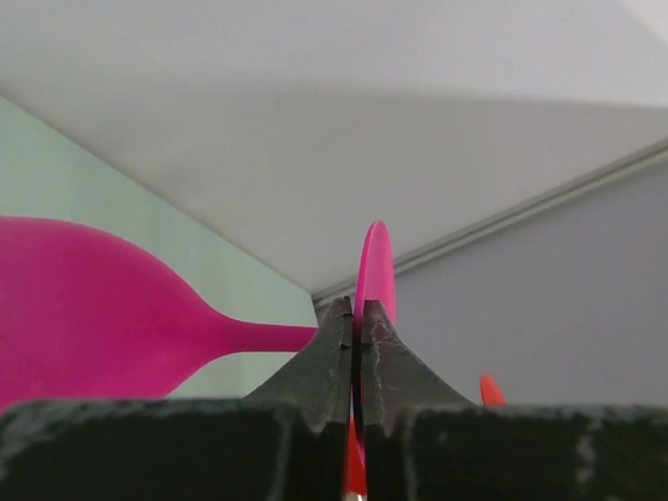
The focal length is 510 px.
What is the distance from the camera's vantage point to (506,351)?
959 mm

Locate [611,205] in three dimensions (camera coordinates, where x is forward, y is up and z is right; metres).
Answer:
(0.971, 0.089, 0.546)

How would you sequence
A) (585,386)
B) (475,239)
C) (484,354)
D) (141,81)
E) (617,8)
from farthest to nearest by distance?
(475,239) → (484,354) → (585,386) → (617,8) → (141,81)

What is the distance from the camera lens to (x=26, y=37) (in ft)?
1.656

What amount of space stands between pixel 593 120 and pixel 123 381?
881 millimetres

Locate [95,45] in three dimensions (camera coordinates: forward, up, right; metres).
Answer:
(0.528, 0.207, -0.240)

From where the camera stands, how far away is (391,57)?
62.2 centimetres

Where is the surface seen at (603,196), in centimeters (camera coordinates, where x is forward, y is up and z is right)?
(98.5, 10.6, 53.6)

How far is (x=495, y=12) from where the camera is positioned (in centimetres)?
59.5

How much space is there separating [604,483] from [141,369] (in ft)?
0.493

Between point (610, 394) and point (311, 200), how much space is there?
0.615 meters

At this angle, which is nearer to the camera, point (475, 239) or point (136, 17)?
point (136, 17)

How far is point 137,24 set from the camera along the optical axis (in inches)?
20.37

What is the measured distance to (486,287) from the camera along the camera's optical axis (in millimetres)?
1018

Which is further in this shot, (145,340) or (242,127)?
(242,127)

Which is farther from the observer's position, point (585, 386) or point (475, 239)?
point (475, 239)

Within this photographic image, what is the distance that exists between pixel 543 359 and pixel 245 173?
2.062 ft

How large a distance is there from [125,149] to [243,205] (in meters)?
0.205

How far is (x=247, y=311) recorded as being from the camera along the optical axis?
83.9cm

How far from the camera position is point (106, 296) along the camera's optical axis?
0.527 ft

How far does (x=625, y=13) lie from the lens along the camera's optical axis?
63.8cm

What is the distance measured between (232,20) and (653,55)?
608 mm

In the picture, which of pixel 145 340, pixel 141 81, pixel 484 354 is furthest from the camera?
pixel 484 354
